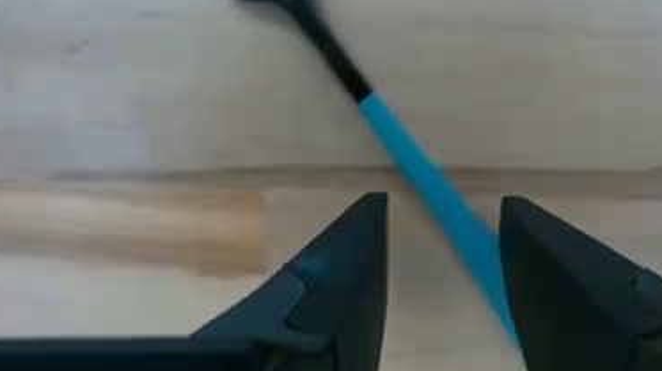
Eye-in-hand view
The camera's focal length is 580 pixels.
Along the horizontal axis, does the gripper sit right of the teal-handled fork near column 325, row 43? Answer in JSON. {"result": true}
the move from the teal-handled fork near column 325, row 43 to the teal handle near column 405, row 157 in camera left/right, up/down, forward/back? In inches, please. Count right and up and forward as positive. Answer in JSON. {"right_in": 0.6, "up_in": -0.9, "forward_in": 0.1}
